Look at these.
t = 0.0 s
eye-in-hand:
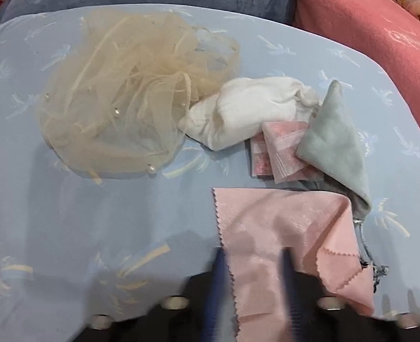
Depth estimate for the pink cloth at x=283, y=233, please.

14.9 cm.

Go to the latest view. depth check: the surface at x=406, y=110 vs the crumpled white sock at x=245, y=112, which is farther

The surface at x=406, y=110.

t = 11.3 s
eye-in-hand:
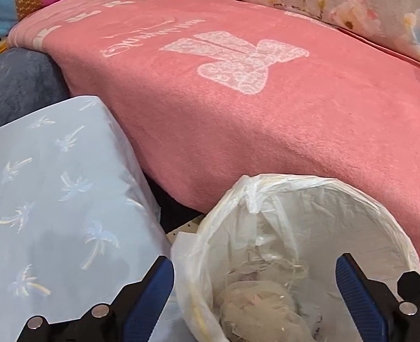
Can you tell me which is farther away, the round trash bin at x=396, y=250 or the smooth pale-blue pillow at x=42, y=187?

The smooth pale-blue pillow.

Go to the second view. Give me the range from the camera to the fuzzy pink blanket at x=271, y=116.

31.9 cm.

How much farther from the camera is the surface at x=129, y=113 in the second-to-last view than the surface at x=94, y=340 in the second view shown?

10.4 cm.

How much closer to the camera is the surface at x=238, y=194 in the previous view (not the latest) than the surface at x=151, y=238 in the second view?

7.2 cm.

